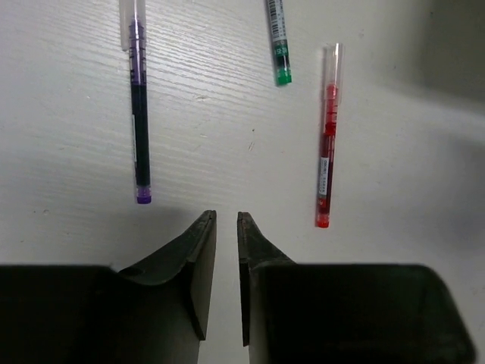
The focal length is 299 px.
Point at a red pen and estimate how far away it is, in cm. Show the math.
Pixel: (326, 144)
Edge pixels: (324, 228), (332, 45)
Apparent span = √((332 − 324)² + (228 − 45)²) = 183 px
Actual span ≈ 14.1 cm
Depth = focal length × actual span / apparent span = 299 × 14.1 / 183 = 23.0 cm
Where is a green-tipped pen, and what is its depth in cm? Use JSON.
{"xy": [278, 42], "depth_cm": 20.2}
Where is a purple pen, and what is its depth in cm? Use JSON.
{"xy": [138, 114], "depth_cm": 18.6}
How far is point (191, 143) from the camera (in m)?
0.20
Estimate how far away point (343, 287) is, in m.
0.03
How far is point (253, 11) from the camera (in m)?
0.20
